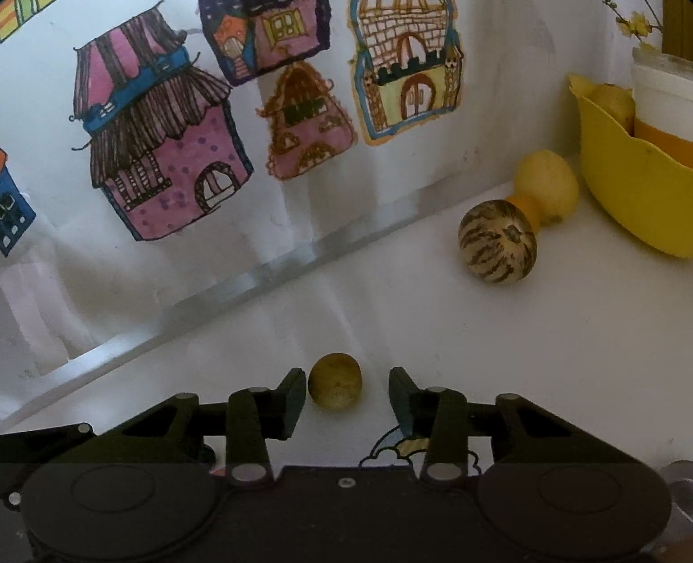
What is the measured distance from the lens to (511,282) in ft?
0.59

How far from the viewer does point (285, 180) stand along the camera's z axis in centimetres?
16.5

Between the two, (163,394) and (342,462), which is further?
(163,394)

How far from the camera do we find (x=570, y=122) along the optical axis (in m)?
0.25

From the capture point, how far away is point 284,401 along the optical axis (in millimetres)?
100

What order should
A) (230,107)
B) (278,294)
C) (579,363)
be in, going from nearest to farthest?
(230,107)
(579,363)
(278,294)

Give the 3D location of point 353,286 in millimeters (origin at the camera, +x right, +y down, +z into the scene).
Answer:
(4, 3, 212)

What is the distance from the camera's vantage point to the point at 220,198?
0.16 meters

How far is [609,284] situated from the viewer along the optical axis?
18.0 centimetres

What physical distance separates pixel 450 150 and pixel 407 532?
8.79 inches

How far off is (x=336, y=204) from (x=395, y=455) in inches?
5.49

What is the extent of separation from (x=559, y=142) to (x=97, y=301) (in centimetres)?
39.9

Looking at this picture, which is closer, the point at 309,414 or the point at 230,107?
the point at 230,107

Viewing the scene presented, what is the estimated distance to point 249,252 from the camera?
18.0 centimetres

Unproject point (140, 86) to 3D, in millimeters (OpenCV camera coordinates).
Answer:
(-89, -86, 105)

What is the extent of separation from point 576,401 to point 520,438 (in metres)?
0.12

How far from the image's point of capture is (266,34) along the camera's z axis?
115mm
